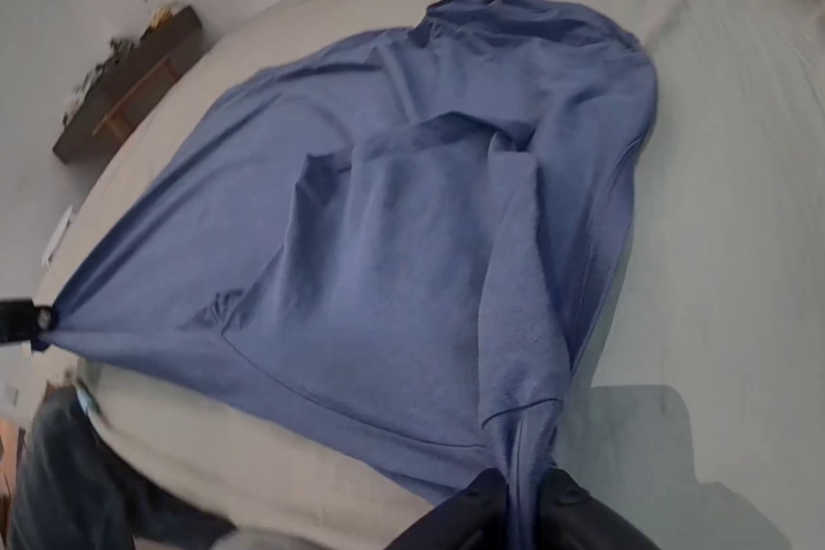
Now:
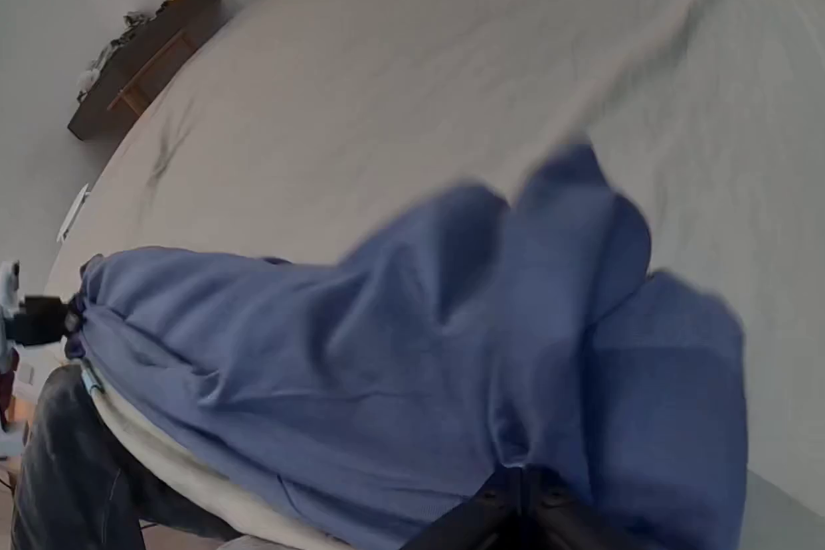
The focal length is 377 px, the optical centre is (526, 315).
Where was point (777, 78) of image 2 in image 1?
[728, 98]
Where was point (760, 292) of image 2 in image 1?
[701, 294]
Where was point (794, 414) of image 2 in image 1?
[735, 400]
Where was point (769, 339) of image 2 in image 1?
[710, 334]
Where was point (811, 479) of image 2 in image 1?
[755, 458]
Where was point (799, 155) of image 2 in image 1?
[744, 169]
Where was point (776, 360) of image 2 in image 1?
[717, 353]
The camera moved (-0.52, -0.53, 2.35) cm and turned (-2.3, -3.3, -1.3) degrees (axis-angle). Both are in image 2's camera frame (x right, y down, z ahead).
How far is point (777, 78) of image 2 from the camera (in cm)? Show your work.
In image 1: (728, 98)
Lens distortion: too large to triangulate
Depth by eye ≈ 19.8 cm
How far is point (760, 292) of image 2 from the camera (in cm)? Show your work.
In image 1: (701, 294)
Lens distortion: too large to triangulate
Depth by eye ≈ 14.6 cm
